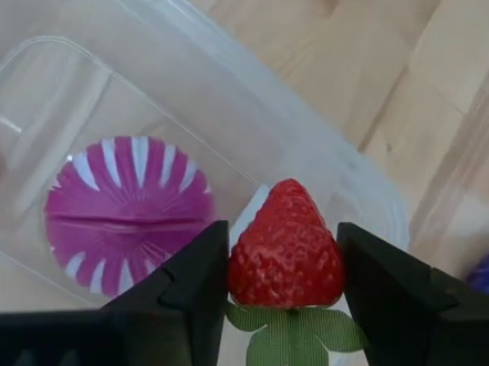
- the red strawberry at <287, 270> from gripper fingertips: 25 millimeters
